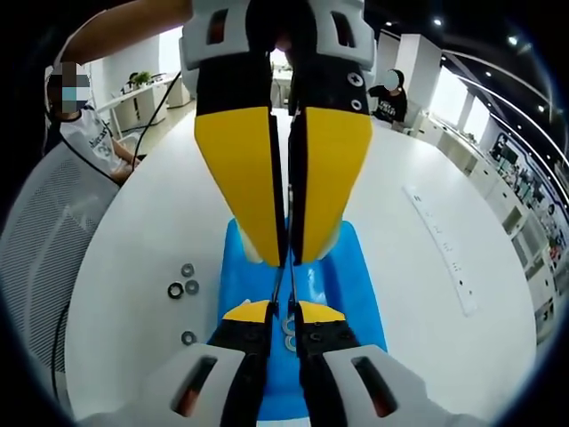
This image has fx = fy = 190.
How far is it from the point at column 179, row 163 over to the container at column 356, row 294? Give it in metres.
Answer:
around 0.363 metres
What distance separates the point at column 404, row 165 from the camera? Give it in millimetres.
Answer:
around 429 millimetres
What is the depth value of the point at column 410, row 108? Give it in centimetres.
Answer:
around 154.5 centimetres
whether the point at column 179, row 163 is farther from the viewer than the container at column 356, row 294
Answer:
yes
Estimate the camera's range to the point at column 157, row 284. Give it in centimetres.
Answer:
around 16.2 centimetres
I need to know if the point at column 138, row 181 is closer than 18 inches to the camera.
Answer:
yes
